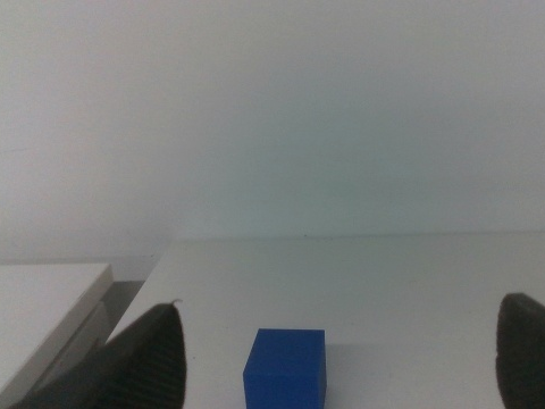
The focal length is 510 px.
shift to point the jaws at the blue cube (m) = 0.03 left, 0.15 down
the blue cube range from camera (m) = 0.33
